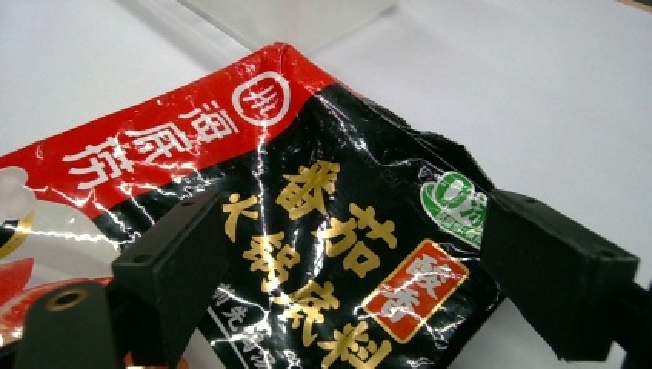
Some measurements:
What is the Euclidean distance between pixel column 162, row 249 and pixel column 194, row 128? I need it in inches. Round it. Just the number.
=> 3
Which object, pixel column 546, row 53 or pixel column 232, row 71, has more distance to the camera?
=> pixel column 546, row 53
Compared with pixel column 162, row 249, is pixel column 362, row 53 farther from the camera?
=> Yes.
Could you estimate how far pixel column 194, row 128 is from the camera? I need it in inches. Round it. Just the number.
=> 5
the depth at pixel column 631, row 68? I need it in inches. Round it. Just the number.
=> 9
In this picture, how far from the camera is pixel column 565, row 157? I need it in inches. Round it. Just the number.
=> 7
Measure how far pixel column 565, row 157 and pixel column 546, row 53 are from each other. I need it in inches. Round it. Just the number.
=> 4
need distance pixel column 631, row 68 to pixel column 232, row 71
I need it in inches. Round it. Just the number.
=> 10
